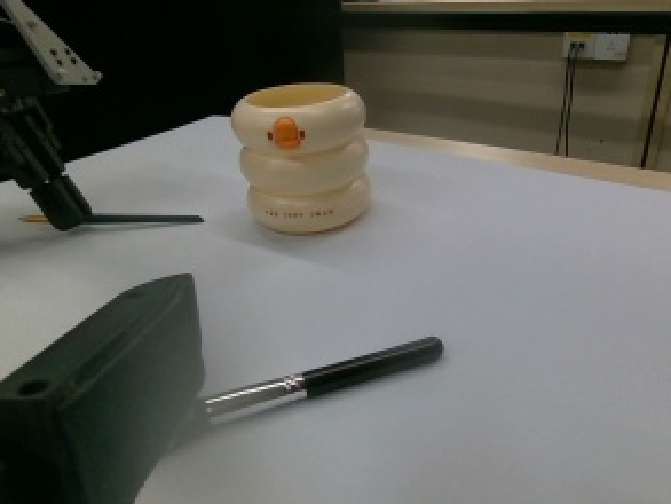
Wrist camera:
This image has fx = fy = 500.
1. camera to the surface at (365, 502) longer than camera to the surface at (237, 44)? Answer yes or no.
no
2. What's the range from the camera to the surface at (530, 83)? I need it in inches. Roughly is fine.
57 in
3. how about the surface at (138, 184), is it farther than 28 in from the camera
Answer yes or no.
no
4. Along the viewing direction, how far away is the surface at (527, 406)? I need it in inches. Roughly is fine.
9 in
5. What's the length of the vector from the surface at (138, 184) to the surface at (237, 44)? I need it in inches. Roughly is fine.
30 in
